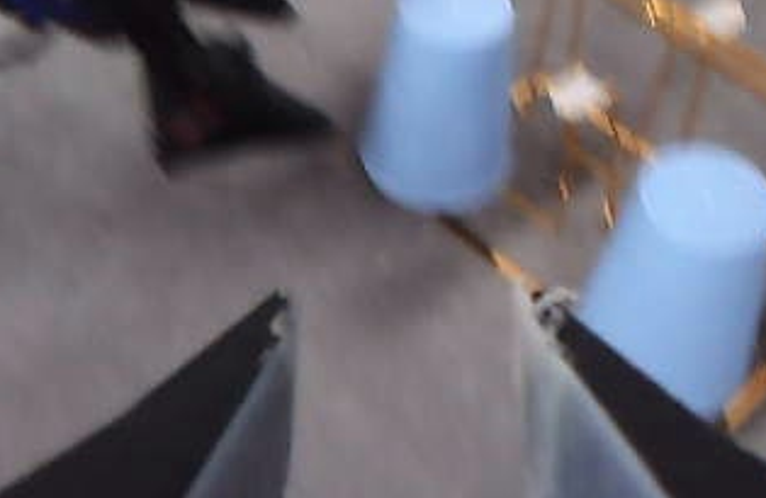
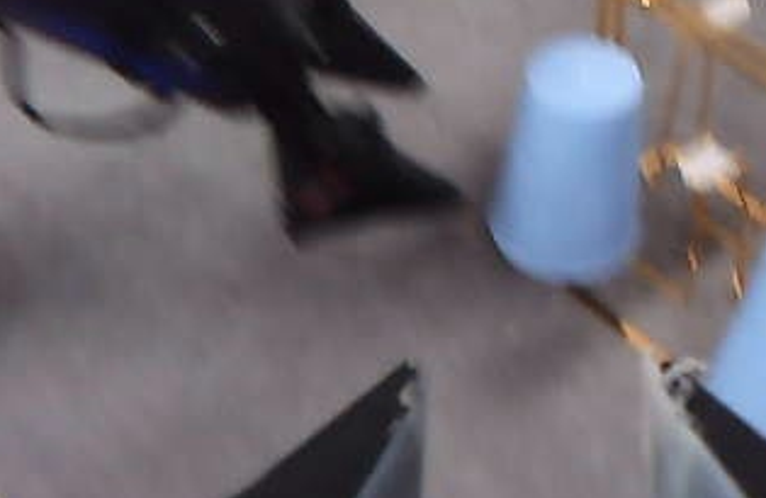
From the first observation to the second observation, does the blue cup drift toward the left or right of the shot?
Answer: Right
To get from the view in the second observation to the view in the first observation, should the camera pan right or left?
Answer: Right
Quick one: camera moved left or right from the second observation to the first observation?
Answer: Right
